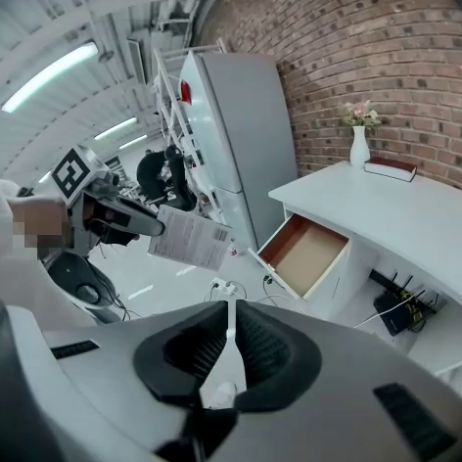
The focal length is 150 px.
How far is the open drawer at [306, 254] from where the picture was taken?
Looks like 62.9 cm.

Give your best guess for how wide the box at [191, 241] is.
11.6 cm

